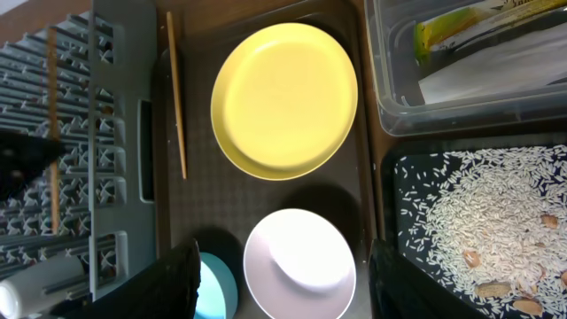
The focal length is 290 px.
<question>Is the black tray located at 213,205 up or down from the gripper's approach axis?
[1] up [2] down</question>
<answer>[2]</answer>
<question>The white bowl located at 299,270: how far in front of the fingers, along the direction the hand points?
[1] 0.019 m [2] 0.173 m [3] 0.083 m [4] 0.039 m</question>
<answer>[2]</answer>
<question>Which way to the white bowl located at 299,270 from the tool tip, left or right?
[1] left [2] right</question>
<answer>[2]</answer>
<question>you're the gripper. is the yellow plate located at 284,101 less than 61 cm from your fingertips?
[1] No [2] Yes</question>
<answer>[2]</answer>
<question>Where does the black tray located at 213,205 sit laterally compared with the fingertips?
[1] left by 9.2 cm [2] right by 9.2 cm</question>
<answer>[1]</answer>
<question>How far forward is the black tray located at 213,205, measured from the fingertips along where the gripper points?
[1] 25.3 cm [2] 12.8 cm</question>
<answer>[1]</answer>
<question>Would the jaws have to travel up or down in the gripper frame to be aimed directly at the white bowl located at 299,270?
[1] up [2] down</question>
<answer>[2]</answer>
